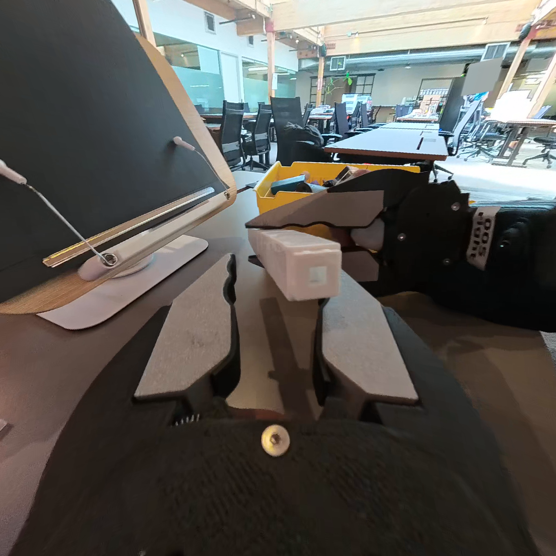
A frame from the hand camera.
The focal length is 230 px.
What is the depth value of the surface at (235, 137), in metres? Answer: It's about 2.719 m away.
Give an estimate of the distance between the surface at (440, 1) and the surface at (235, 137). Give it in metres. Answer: Straight line: 5.340 m.
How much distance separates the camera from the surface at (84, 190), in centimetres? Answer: Depth: 20.2 cm.
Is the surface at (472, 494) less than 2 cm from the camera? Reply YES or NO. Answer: NO
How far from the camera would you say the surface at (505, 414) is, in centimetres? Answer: About 18.2 cm from the camera.
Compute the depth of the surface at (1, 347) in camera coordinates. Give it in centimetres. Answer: About 23.1 cm from the camera.
